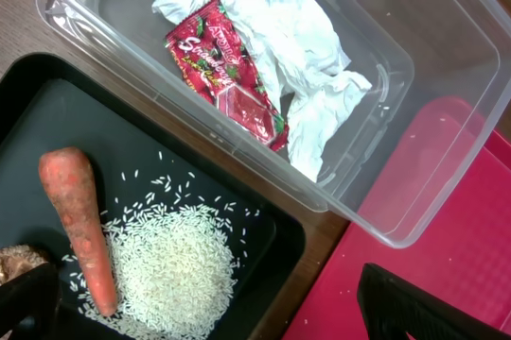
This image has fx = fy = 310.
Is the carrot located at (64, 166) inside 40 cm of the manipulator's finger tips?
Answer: Yes
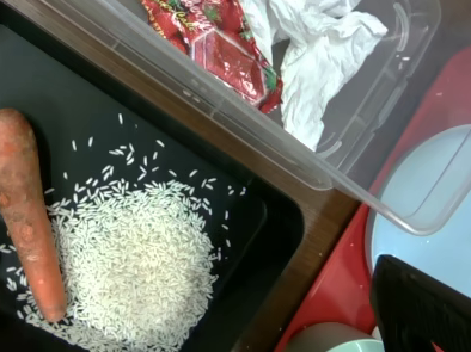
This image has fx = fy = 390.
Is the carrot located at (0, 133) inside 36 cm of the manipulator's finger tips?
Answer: Yes
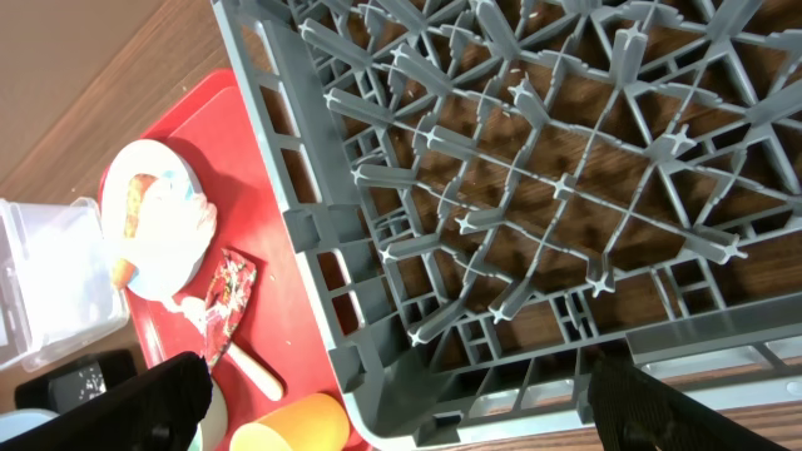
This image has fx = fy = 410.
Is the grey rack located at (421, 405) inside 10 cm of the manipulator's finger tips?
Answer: No
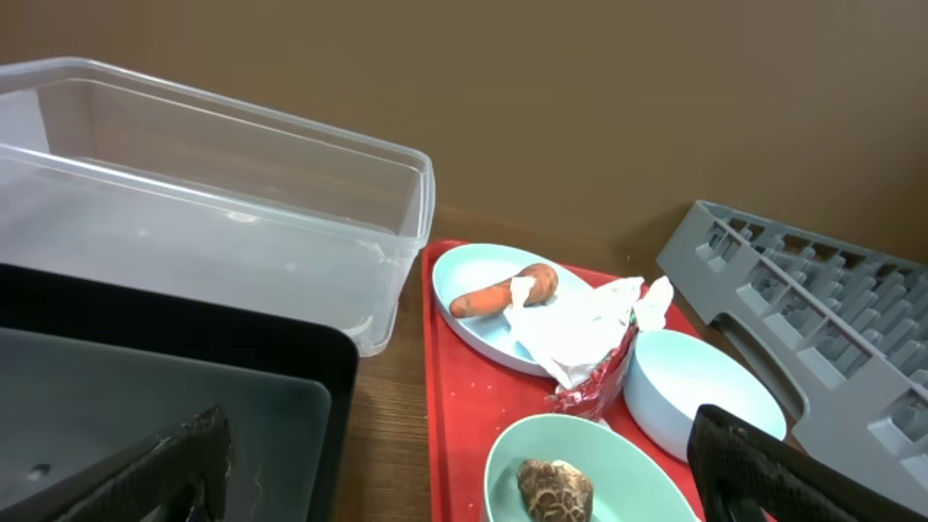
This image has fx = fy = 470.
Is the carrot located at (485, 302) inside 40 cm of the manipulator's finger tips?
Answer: Yes
